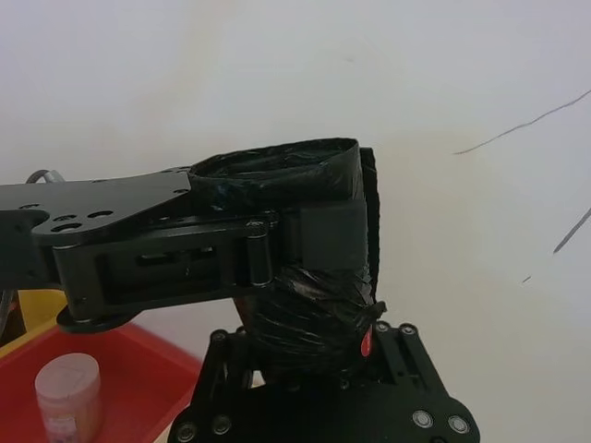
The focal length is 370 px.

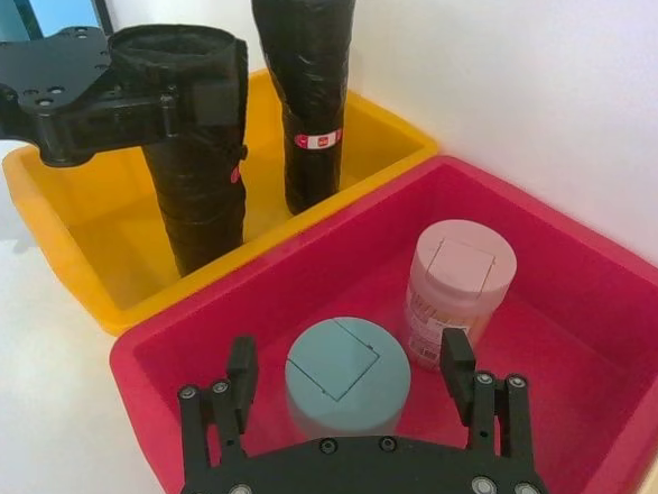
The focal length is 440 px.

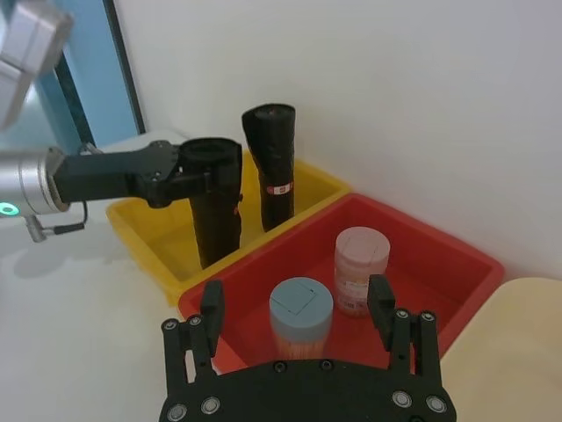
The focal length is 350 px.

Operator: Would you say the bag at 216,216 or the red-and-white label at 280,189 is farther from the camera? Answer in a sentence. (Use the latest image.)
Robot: Comparing the bag at 216,216 with the red-and-white label at 280,189, the object at greater depth is the red-and-white label.
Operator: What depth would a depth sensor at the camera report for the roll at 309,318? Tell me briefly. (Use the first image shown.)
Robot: The depth of the roll at 309,318 is 11.6 cm.
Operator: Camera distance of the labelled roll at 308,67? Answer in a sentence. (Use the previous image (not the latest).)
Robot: The camera is separated from the labelled roll at 308,67 by 24.6 cm.
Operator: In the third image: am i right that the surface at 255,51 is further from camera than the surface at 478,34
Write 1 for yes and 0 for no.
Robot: 1
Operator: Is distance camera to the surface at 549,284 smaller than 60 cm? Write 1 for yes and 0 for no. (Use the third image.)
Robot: 1
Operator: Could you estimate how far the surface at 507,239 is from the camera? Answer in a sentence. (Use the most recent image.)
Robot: The z-distance from the camera to the surface at 507,239 is 31.3 cm.
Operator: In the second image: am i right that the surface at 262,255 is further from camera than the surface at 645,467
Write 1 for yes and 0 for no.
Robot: 1
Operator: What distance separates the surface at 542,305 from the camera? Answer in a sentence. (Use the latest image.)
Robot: From the lens, the surface at 542,305 is about 28.9 cm away.
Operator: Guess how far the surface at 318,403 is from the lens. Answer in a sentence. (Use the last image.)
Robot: The surface at 318,403 lies at roughly 10.0 cm from the camera.
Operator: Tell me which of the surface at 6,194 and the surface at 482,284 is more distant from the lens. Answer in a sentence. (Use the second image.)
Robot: Ranking the surface at 6,194 and the surface at 482,284 by depth, the farther comes out as the surface at 6,194.
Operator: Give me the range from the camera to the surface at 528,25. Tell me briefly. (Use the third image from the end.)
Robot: The surface at 528,25 is at a depth of 19.3 cm.
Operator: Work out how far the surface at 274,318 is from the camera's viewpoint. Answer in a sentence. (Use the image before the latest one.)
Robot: The surface at 274,318 appears at a camera distance of 25.3 cm.
